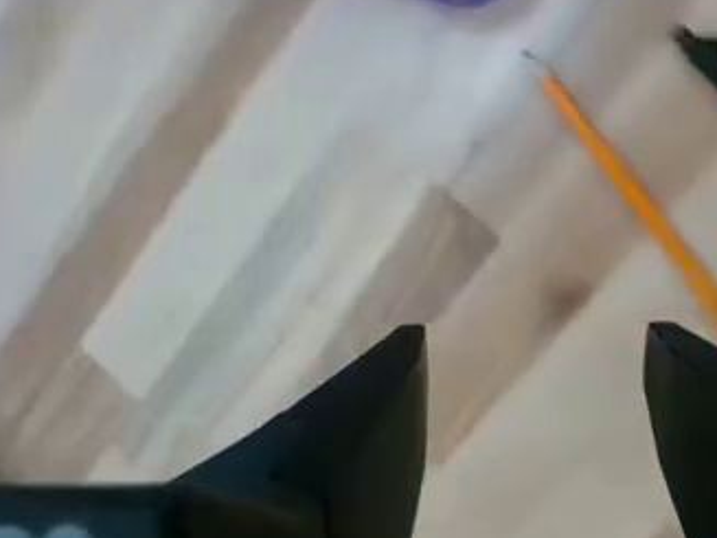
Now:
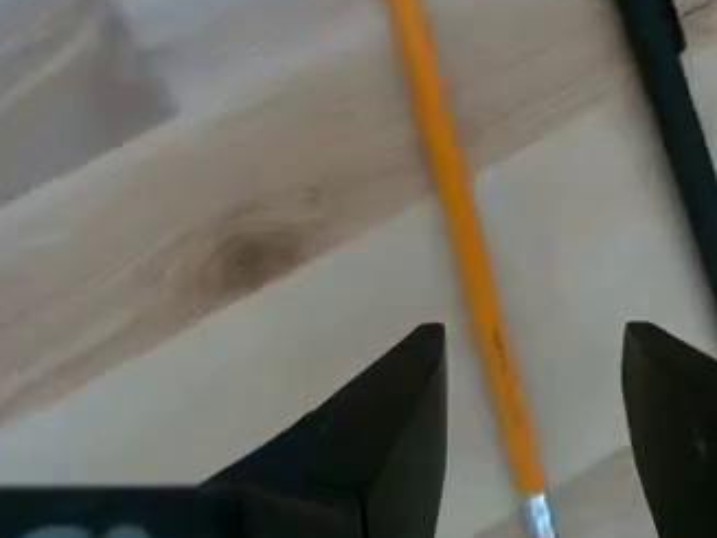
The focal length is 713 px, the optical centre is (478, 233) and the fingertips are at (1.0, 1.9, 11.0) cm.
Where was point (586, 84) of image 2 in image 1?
[716, 134]
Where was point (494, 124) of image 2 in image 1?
[668, 179]
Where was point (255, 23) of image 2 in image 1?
[523, 181]
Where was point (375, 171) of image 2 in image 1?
[612, 230]
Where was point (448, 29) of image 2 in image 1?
[621, 140]
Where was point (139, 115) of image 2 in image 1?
[483, 249]
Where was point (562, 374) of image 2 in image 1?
out of view
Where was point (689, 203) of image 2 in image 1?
out of view
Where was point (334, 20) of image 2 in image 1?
[560, 162]
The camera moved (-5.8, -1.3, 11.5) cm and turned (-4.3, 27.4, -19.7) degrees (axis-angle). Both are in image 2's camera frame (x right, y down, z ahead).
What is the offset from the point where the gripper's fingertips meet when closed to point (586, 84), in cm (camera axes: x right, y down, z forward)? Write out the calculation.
Same point in image 1: (716, 134)
Lens distortion: small
With the camera's turn undone = (716, 134) rotated by (4.3, -27.4, 19.7) degrees = (401, 111)
Shift in x = 401 − 586 = -185 px
Pixels from centre = 401 − 478 = -77 px
Depth = (focal length × move right − pixels from centre × move ahead) / shift = (713 × (-5.8) − (-77) × 11.5) / (-185) = (-4135.4 − (-885.5)) / (-185) = -3249.9 / (-185) = 17.6 cm
Right of the camera = (x − centre x) × depth / focal length = (586 − 478) × 17.6 / 713 = 2.7 cm
Down from the camera = (y − centre y) × depth / focal length = (84 − 233) × 17.6 / 713 = -3.7 cm
From the fingertips = (right, down, depth) − fingertips = (2.7, -3.7, 17.6) − (1.0, 1.9, 11.0) = (1.7, -5.6, 6.6) cm
Between the fingers? no
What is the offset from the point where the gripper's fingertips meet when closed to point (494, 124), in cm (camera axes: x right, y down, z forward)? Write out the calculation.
Same point in image 1: (668, 179)
Lens distortion: small
With the camera's turn undone = (668, 179) rotated by (4.3, -27.4, 19.7) degrees = (343, 134)
Shift in x = 343 − 494 = -151 px
Pixels from centre = 343 − 478 = -135 px
Depth = (focal length × move right − pixels from centre × move ahead) / shift = (713 × (-5.8) − (-135) × 11.5) / (-151) = (-4135.4 − (-1552.5)) / (-151) = -2582.9 / (-151) = 17.1 cm
Right of the camera = (x − centre x) × depth / focal length = (494 − 478) × 17.1 / 713 = 0.4 cm
Down from the camera = (y − centre y) × depth / focal length = (124 − 233) × 17.1 / 713 = -2.6 cm
From the fingertips = (right, down, depth) − fingertips = (0.4, -2.6, 17.1) − (1.0, 1.9, 11.0) = (-0.6, -4.5, 6.1) cm
Between the fingers? no
